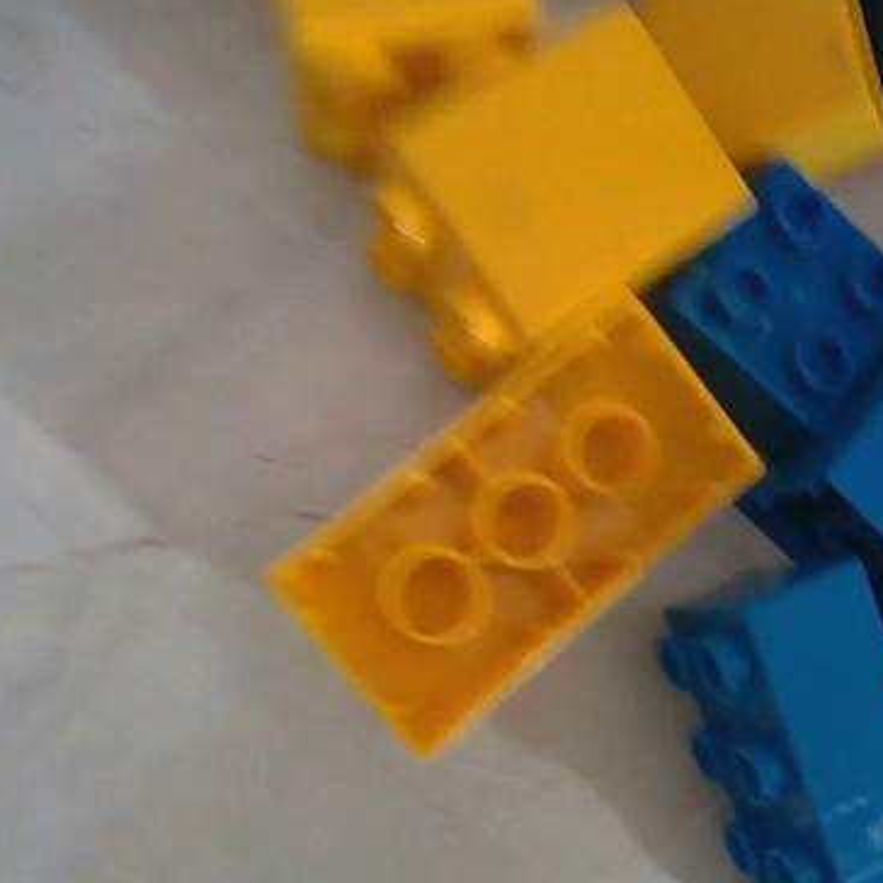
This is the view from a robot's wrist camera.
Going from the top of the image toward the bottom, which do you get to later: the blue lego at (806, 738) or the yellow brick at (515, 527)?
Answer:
The blue lego.
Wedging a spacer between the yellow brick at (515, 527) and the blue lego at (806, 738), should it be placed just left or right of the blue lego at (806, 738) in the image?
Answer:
Left.
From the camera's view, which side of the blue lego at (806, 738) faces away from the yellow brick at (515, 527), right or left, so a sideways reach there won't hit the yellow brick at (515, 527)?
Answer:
Right.
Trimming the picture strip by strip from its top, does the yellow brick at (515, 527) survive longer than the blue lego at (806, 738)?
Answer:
No.
